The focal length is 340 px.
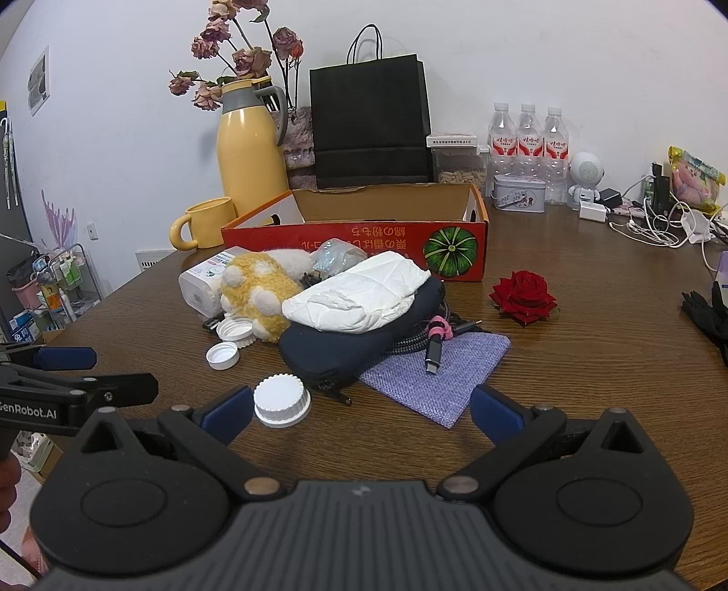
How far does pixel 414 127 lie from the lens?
22.47 inches

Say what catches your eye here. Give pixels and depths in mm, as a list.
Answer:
- tissue pack (359, 290): 254 mm
- pouch (345, 345): 237 mm

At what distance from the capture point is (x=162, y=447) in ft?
0.236

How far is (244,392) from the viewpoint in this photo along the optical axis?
114mm

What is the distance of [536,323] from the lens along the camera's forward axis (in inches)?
11.32

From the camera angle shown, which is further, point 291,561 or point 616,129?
point 616,129

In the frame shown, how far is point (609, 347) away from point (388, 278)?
20.9 cm

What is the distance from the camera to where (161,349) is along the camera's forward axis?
31.5cm

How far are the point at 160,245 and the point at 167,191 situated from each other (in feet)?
0.815

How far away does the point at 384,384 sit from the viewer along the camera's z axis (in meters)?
0.238

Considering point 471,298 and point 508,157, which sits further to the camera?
point 508,157

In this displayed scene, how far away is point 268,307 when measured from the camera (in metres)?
0.270

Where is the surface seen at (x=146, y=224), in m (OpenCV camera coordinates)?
(-0.868, -0.328, 1.131)

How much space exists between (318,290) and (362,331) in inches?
1.99

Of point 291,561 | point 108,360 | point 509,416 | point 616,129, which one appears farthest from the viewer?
point 616,129

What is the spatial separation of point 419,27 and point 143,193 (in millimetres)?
1108

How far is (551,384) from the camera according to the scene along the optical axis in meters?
0.221

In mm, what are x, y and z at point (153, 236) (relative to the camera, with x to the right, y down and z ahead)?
(-839, -281, 1150)
